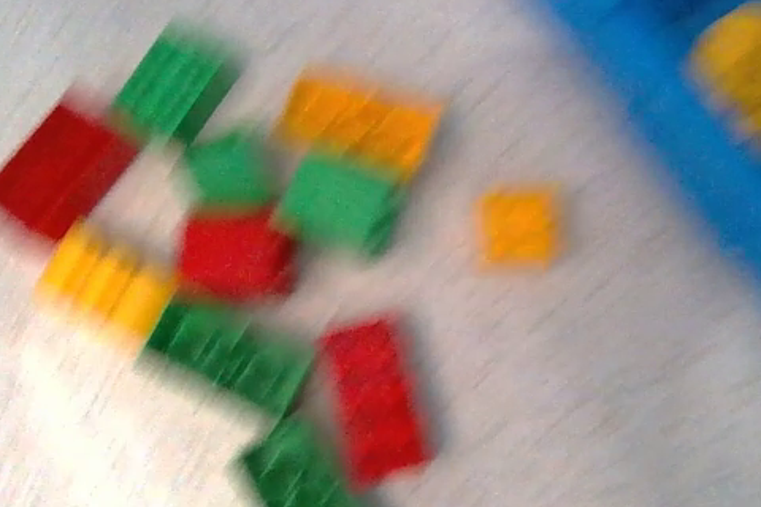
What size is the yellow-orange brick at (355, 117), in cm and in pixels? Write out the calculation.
True size: about 6.4 cm
Edge pixels: (291, 94), (429, 145)
Apparent size = sqrt((429 - 291)^2 + (145 - 94)^2) = 147 px
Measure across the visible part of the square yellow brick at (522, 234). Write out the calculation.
True size: about 3.3 cm
Edge pixels: (522, 187), (522, 263)
Apparent size = 263 - 187 = 76 px
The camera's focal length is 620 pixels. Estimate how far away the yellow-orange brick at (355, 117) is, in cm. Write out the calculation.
Depth = focal length * true size / apparent size = 620 * 6.4 / 147 = 27.0 cm
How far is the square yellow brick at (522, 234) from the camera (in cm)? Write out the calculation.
Depth = focal length * true size / apparent size = 620 * 3.3 / 76 = 26.9 cm
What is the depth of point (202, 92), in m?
0.273
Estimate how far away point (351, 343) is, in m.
0.253
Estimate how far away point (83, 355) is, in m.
0.272
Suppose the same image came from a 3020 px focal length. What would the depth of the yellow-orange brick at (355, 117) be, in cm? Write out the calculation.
Depth = focal length * true size / apparent size = 3020 * 6.4 / 147 = 131.5 cm
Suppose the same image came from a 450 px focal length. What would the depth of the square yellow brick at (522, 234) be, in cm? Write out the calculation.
Depth = focal length * true size / apparent size = 450 * 3.3 / 76 = 19.5 cm
